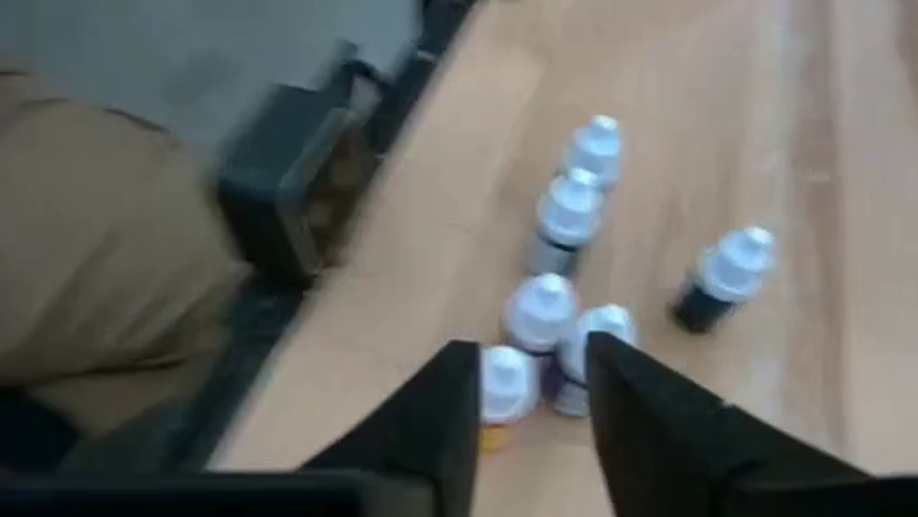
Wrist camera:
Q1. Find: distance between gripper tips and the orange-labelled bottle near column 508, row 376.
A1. Distance is 3.6 centimetres.

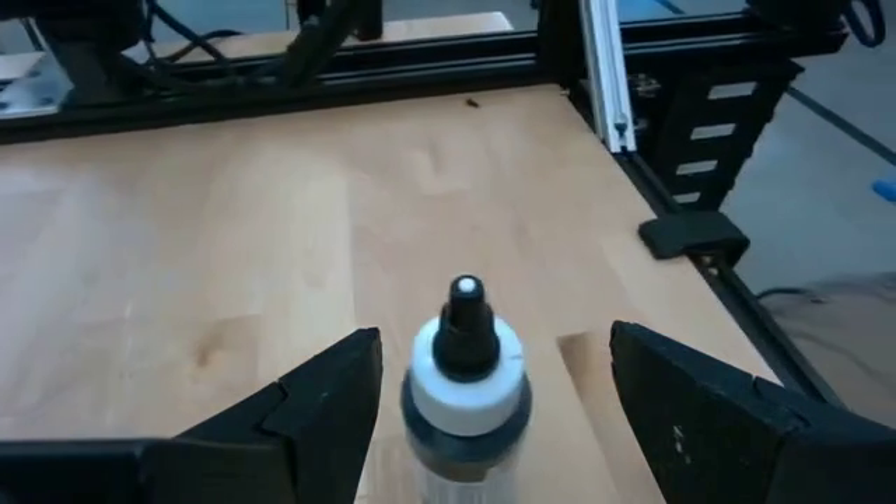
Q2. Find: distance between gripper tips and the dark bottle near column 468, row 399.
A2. Distance is 2.0 centimetres.

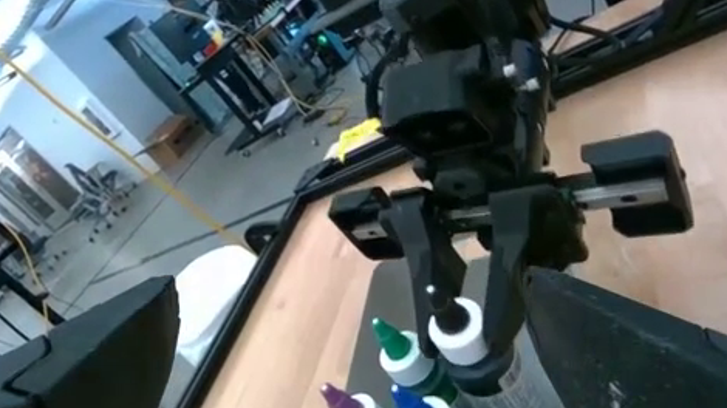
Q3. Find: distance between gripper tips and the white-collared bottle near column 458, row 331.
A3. Distance is 14.1 centimetres.

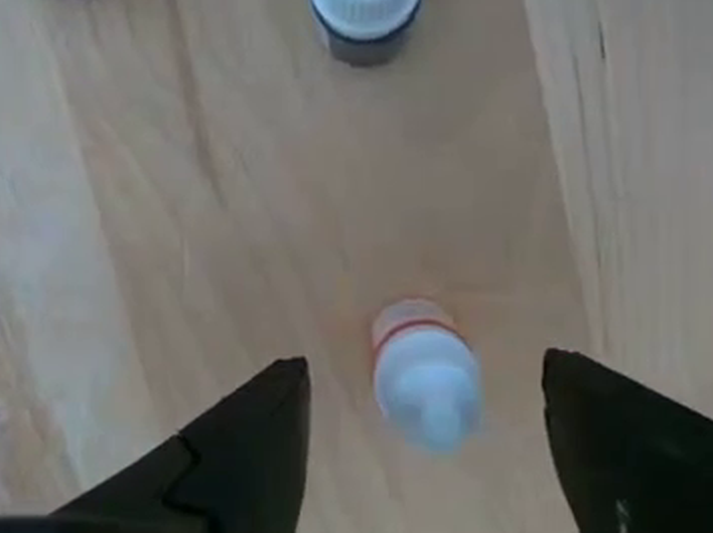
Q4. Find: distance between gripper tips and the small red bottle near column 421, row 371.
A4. Distance is 0.9 centimetres.

